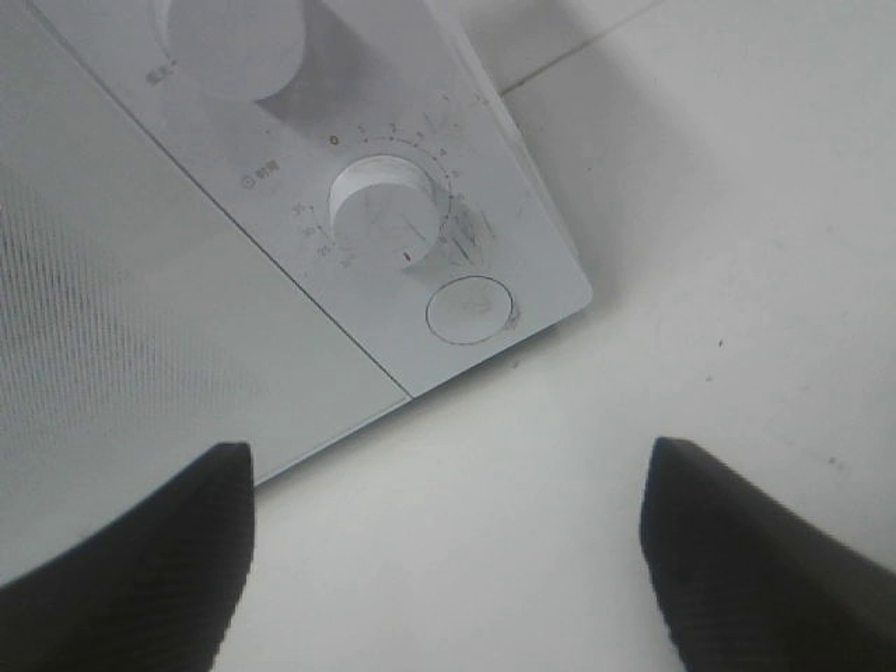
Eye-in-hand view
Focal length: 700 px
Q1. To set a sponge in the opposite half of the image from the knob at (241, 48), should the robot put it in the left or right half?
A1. Right.

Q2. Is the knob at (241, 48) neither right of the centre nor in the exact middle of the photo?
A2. Yes.

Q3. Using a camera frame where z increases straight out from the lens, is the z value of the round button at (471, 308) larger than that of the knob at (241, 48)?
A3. Yes.

